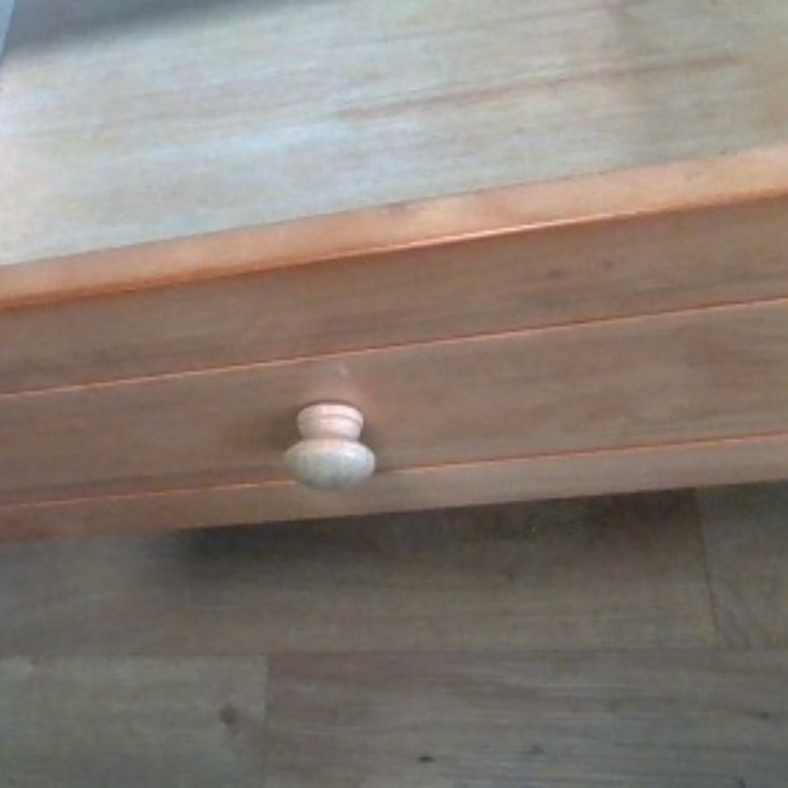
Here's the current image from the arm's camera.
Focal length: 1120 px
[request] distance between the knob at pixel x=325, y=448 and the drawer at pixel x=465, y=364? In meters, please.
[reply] 0.044
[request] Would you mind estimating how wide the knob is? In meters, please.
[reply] 0.021
